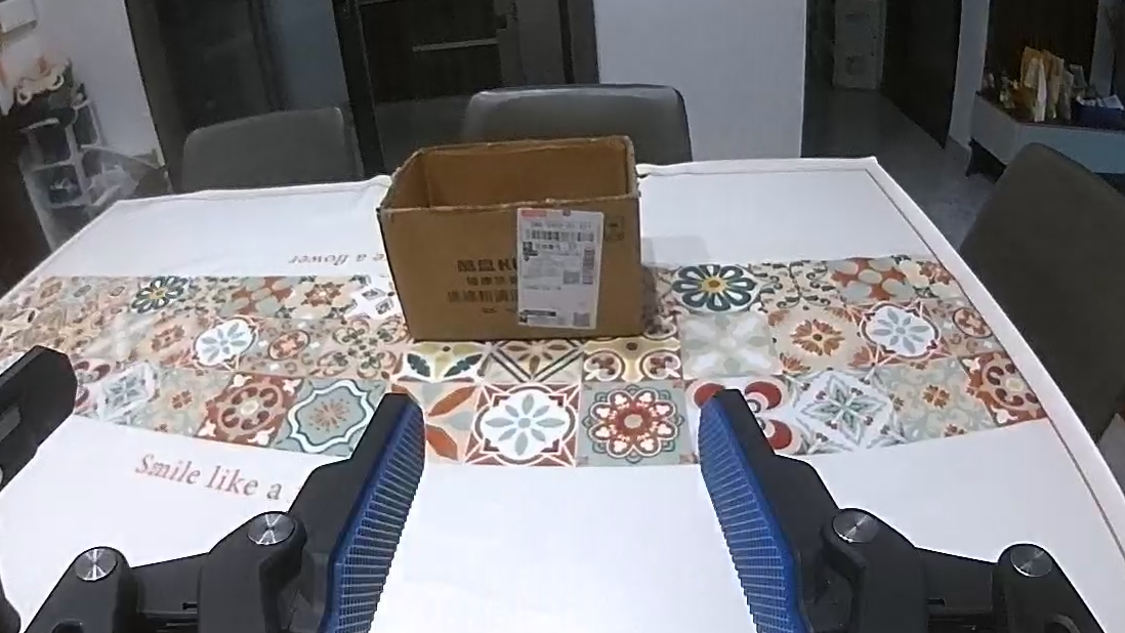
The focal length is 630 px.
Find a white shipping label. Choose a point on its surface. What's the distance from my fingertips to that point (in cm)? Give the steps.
Where the fingertips would meet: pixel (565, 412), depth: about 12.9 cm
White shipping label: pixel (558, 242), depth: about 54.7 cm
Forward = object depth - fingertip depth = 54.7 - 12.9 = 41.8 cm
Right of the fingertips: about -0.2 cm
Down from the fingertips: about -3.3 cm
Straight-line distance = sqrt(forward^2 + right^2 + down^2) = sqrt(41.8^2 + (-0.2)^2 + (-3.3)^2) = 41.9 cm
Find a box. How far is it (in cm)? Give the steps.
Position in the image: (501, 238)
Edges: (385, 246), (639, 235)
Span in the image = sqrt((639 - 385)^2 + (246 - 235)^2) = 254 px
Real span: about 22.8 cm
Depth = focal length * real span / span in the image = 630 * 22.8 / 254 = 56.6 cm
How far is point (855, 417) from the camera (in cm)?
47.0
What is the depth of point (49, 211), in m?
1.828
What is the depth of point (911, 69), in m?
3.062
